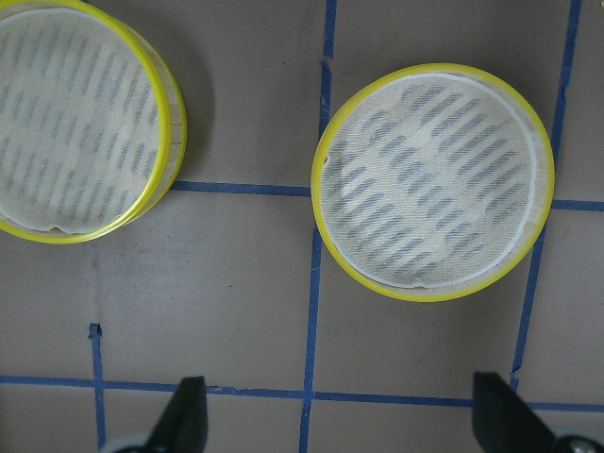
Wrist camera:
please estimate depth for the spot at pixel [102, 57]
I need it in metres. That's 0.406 metres.
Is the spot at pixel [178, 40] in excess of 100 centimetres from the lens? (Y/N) N
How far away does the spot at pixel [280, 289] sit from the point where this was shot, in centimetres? Looks like 48.3 centimetres.
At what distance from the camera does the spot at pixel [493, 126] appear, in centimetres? Roughly 42.0 centimetres.
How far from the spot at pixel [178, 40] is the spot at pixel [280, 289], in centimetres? Approximately 27.5 centimetres.
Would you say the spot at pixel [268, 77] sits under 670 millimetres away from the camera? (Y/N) Y
